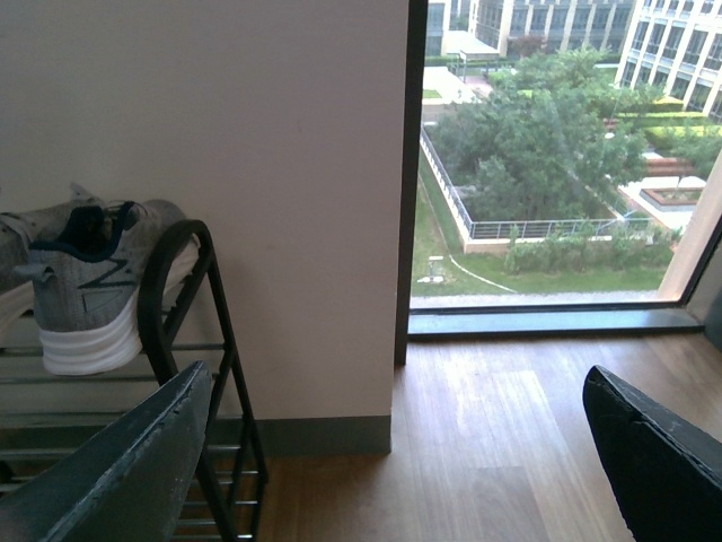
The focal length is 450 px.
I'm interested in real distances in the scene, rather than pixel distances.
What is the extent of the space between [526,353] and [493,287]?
185mm

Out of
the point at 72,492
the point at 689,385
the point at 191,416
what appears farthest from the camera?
the point at 689,385

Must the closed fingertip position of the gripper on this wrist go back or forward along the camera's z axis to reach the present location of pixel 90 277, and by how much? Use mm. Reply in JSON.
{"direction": "forward", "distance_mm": 258}

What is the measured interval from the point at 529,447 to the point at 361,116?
0.726 metres

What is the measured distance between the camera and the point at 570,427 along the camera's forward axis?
929 mm

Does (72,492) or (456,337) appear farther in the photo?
(456,337)

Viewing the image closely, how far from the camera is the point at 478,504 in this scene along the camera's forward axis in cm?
79.9

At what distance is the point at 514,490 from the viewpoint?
81.8 cm

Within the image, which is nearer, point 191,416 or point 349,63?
point 191,416

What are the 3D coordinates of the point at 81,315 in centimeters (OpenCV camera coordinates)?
(-22.4, 3.1, 35.7)

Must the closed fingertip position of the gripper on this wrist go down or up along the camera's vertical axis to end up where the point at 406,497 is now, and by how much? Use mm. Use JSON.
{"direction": "down", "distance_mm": 380}

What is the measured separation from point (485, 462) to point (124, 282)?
75.0 cm

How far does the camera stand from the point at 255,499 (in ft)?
2.631

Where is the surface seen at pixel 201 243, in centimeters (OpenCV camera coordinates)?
(-18.7, -3.9, 52.4)

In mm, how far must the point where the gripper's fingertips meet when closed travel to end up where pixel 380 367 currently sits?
659

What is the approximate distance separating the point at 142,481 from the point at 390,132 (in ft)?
1.658

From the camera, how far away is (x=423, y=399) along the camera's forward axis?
997 millimetres

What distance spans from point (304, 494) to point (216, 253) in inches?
19.50

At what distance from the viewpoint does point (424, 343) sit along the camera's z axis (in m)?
1.140

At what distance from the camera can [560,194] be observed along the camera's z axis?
3.194ft

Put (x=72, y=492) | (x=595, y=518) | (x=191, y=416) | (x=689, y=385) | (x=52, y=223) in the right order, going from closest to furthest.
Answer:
(x=72, y=492)
(x=191, y=416)
(x=52, y=223)
(x=595, y=518)
(x=689, y=385)

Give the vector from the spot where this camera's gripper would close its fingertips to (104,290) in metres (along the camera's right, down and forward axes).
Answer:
(-0.216, -0.011, 0.262)

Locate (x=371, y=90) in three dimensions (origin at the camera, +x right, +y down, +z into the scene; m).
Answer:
(0.012, -0.208, 0.502)

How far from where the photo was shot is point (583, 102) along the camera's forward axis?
866 mm

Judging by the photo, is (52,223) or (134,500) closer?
(134,500)

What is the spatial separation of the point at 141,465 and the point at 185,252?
1.389 ft

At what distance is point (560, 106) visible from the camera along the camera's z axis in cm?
86.6
